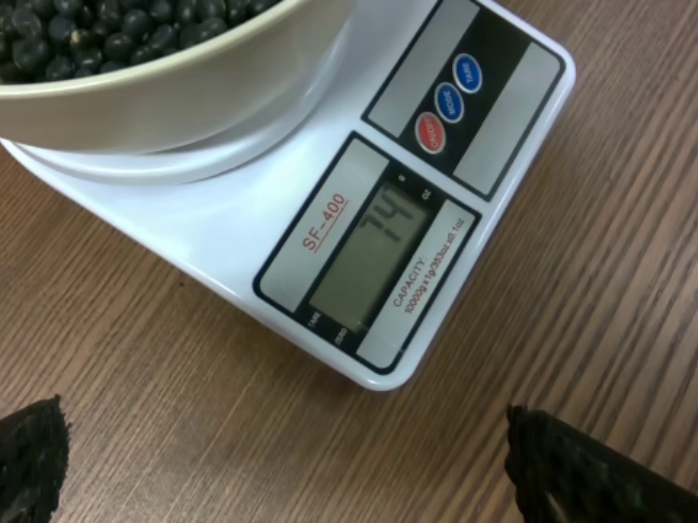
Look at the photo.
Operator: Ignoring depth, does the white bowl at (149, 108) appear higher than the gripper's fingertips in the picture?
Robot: yes
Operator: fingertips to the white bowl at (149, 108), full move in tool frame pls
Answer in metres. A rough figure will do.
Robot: left by 0.03 m / up by 0.06 m / forward by 0.03 m
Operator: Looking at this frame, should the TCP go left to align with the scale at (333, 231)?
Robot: no
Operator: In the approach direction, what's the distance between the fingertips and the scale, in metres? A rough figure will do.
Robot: 0.08 m
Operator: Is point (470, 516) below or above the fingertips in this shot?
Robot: below
